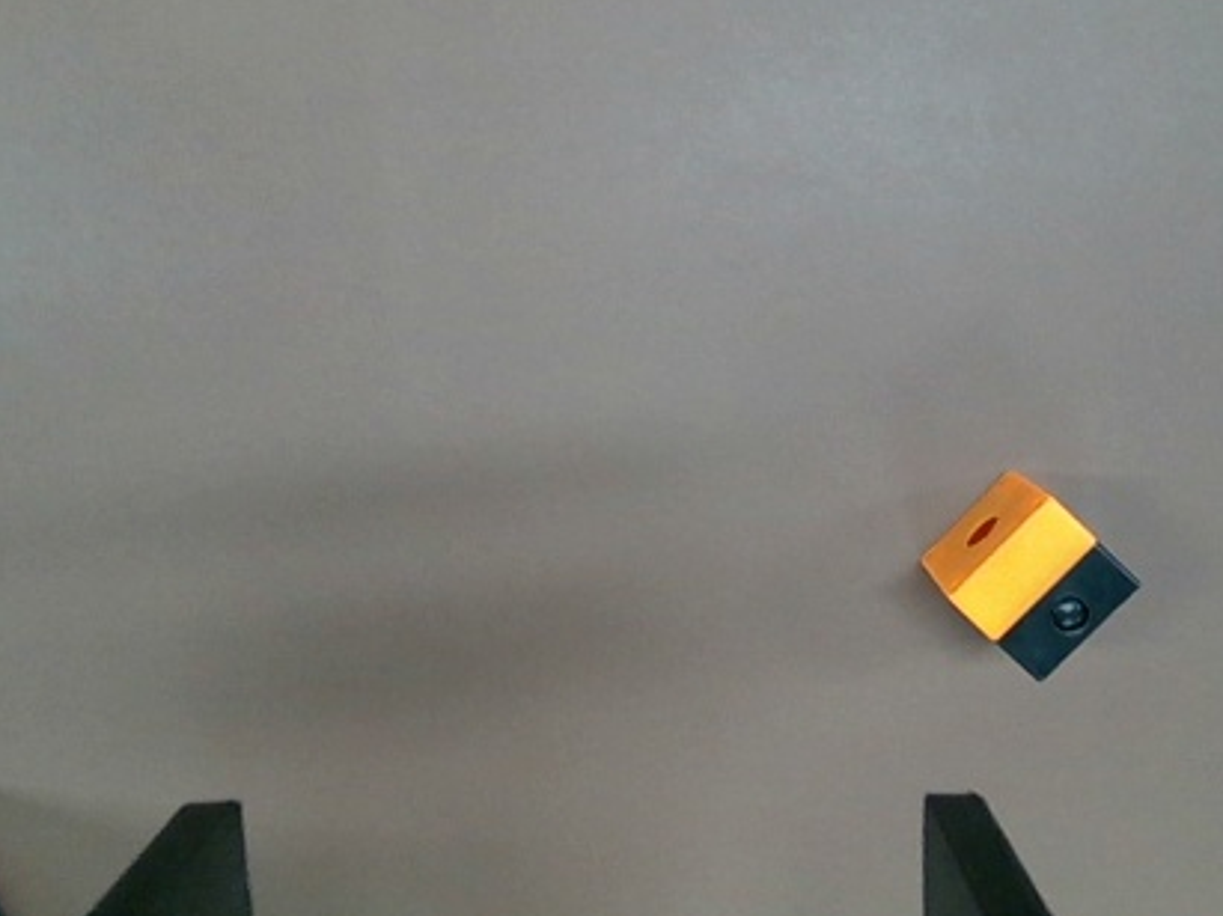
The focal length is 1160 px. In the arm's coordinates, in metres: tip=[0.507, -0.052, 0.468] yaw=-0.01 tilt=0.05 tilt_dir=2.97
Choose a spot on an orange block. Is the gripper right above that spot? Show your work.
Orange block: at (1031, 572)
Where the gripper would land: (676, 410)
Gap right in the image ≈ 0.174 m
Gap up in the image ≈ -0.073 m
Image right, in the arm's axes = (cos(yaw), sin(yaw)) = (cos(-0.01), sin(-0.01)) = (1.000, -0.010)
Image up, in the arm's axes = (-sin(yaw), cos(yaw)) = (0.010, 1.000)
Move = gap right · image right + gap up · image up = 0.174 · (1.000, -0.010) + (-0.073) · (0.010, 1.000) = (0.173, -0.075) m
Target = tip + move = (0.507, -0.052) + (0.173, -0.075) = (0.680, -0.127) m
Length of the move = √(0.173² + (-0.075)²) = 0.189 m
Lined up (within 0.02 m)? 0.189 ≥ 0.02, so no
